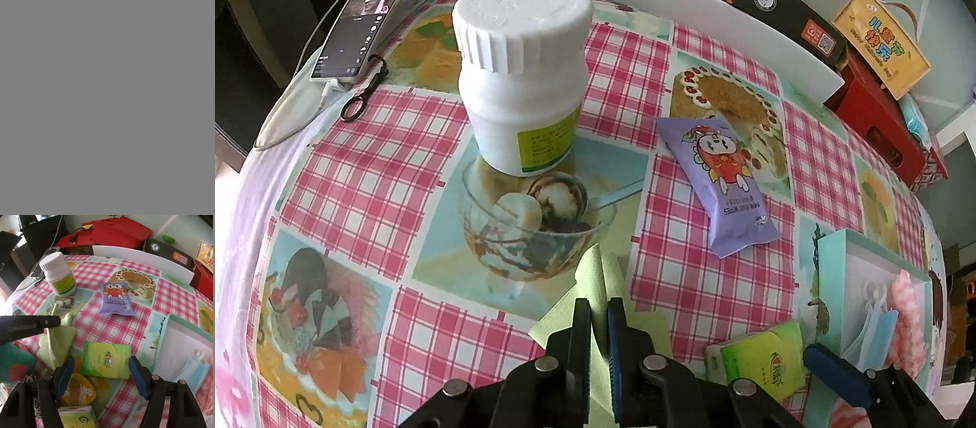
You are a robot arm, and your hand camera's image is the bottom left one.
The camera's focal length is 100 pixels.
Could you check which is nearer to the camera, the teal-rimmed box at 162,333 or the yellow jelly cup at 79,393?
yellow jelly cup

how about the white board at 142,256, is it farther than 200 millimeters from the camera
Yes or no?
yes

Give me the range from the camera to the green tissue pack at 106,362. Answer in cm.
11.6

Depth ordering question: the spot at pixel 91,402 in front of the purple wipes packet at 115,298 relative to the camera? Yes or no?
yes

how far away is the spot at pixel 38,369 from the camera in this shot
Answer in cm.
13.7

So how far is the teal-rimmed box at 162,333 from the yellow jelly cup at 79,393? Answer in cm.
14.3

